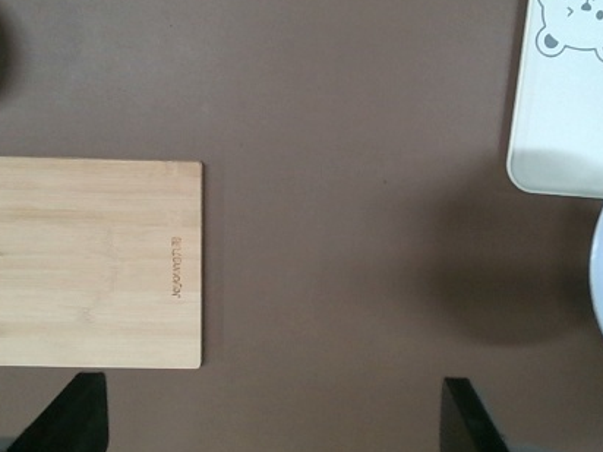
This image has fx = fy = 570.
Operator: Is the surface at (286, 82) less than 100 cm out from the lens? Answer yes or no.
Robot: Yes
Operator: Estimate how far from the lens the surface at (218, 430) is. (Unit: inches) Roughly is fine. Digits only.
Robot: 27
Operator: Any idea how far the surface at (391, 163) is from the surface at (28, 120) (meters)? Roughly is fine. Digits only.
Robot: 0.40
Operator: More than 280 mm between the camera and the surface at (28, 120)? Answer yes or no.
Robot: Yes
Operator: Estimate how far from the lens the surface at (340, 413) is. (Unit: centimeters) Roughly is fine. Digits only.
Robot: 69
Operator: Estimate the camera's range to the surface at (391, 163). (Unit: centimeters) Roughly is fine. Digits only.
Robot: 64
